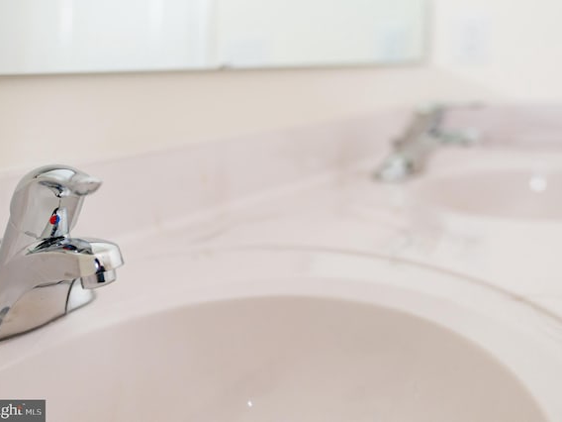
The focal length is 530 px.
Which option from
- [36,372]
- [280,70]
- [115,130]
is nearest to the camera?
[36,372]

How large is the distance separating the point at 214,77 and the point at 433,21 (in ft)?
2.69

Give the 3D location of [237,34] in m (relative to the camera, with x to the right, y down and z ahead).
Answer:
(-0.06, -0.25, 0.76)

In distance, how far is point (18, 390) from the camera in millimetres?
399

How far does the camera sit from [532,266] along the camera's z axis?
21.6 inches

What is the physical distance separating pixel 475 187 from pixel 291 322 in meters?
0.62

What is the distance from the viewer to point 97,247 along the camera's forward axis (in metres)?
0.39

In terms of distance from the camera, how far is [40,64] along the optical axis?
0.52 meters

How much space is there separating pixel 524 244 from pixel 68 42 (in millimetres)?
547

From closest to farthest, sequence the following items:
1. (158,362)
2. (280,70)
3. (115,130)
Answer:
(158,362) < (115,130) < (280,70)

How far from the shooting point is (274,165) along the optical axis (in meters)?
0.83

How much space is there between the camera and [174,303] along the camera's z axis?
0.49 metres

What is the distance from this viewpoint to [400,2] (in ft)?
3.96

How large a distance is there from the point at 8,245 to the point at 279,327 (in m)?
0.25

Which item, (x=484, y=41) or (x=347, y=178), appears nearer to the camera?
(x=347, y=178)

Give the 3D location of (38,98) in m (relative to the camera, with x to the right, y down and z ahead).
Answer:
(-0.23, -0.11, 0.52)

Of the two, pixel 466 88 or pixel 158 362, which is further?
pixel 466 88

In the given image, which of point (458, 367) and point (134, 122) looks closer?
point (458, 367)

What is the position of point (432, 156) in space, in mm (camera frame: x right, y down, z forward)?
(309, -112, 1076)

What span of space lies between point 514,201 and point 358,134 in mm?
324

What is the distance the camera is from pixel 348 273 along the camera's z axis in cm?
54

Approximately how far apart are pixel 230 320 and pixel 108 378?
0.39ft

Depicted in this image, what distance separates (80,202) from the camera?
425 millimetres
